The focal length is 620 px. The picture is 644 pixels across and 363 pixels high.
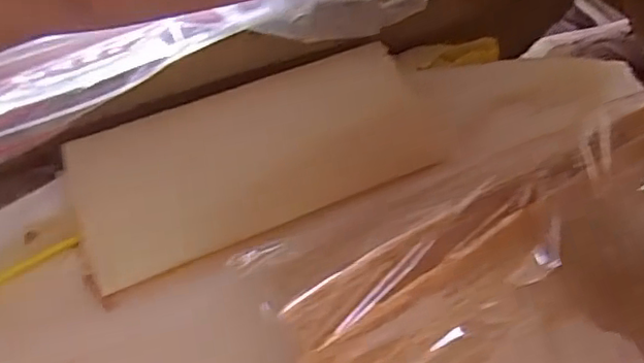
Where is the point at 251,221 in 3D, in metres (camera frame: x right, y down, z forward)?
(-0.042, 0.024, 0.369)

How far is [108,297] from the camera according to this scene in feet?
1.110

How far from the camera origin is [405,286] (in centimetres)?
28.8

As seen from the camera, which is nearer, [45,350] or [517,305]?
[517,305]

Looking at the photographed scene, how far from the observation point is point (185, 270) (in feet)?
1.148

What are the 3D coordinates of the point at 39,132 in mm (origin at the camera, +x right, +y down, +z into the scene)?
(-154, -27, 338)

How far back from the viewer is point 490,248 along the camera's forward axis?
0.976 ft

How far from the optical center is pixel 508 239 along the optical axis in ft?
0.985

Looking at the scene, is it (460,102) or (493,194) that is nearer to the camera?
(493,194)

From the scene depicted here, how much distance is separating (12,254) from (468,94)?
0.303 metres

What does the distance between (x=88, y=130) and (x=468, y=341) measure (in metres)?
0.259

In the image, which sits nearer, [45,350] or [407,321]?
[407,321]

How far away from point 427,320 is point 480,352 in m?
0.026

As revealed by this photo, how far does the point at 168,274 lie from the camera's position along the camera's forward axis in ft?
1.145

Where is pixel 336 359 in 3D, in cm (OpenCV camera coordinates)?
(0.7, 7.8, 27.3)

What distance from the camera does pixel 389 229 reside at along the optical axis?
358mm

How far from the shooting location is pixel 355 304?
0.284m

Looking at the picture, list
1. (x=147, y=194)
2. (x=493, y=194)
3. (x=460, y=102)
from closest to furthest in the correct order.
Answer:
1. (x=493, y=194)
2. (x=147, y=194)
3. (x=460, y=102)

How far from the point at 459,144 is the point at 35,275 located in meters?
0.266

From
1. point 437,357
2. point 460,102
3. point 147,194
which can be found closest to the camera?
point 437,357

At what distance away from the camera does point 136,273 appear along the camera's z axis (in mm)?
350

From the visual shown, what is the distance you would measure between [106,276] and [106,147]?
8.0 cm

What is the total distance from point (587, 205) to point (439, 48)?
169 mm
